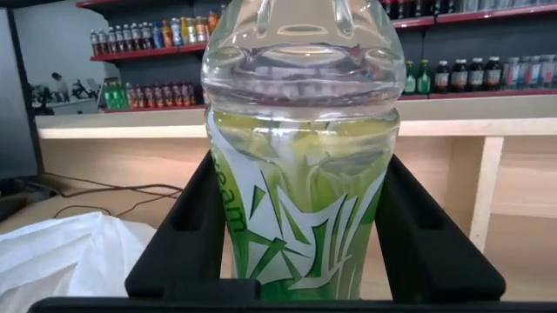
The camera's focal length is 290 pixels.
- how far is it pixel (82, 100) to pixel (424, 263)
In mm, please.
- About 3113mm apart.
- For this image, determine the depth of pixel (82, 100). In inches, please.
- About 100.3in.
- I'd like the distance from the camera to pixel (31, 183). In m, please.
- I'd say 0.669m.
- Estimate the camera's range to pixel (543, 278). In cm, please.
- That's 31.6cm.
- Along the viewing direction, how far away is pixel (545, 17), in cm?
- 155.9cm from the camera.
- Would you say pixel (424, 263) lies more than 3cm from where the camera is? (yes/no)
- yes
